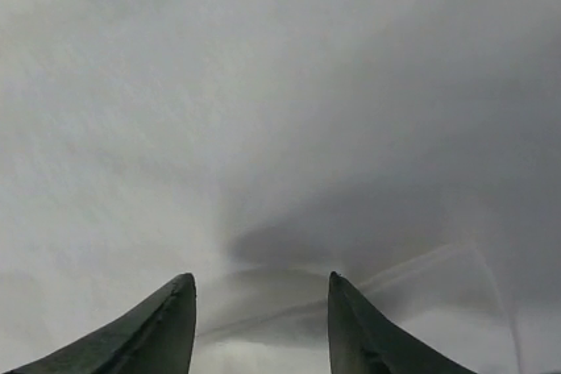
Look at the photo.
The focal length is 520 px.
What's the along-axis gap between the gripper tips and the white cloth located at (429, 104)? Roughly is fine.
Around 3 centimeters to go.
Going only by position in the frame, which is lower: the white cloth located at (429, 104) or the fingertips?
The fingertips are lower in the frame.
